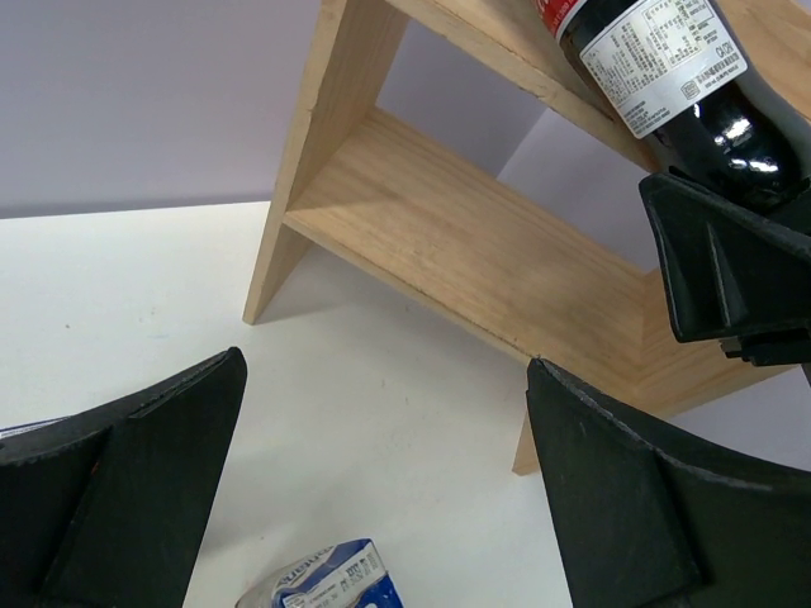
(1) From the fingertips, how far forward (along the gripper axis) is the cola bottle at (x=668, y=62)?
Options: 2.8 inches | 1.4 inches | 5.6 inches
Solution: 5.6 inches
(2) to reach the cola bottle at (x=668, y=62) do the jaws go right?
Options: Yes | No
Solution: Yes
